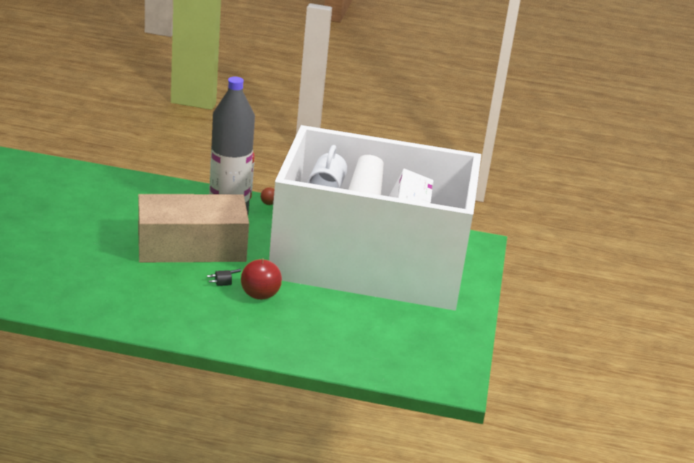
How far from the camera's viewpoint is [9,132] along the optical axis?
4091 mm

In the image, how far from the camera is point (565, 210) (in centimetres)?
400.4

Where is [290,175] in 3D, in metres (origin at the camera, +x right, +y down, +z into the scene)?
(-0.113, -0.111, 2.305)

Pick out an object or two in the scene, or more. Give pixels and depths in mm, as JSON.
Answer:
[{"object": "box", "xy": [192, 228], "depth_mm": 2308}, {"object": "plug", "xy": [222, 278], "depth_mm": 2273}]

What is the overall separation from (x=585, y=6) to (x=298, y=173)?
3.856 m

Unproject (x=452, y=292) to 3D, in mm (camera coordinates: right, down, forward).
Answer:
(206, 120, 2275)

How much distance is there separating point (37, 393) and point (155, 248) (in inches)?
31.24

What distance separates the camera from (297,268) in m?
2.305

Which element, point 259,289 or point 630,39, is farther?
point 630,39

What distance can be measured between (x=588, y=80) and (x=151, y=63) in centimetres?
187.2

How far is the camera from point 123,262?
7.619ft

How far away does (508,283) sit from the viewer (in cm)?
356.5

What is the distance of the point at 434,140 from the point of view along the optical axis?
438.0 cm

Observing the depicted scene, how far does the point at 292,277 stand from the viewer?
2317 millimetres

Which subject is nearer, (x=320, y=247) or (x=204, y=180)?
(x=320, y=247)

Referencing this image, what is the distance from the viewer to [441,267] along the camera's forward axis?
225.1 cm

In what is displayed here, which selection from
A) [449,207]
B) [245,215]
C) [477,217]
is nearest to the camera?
[449,207]

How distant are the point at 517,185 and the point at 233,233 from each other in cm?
199.1
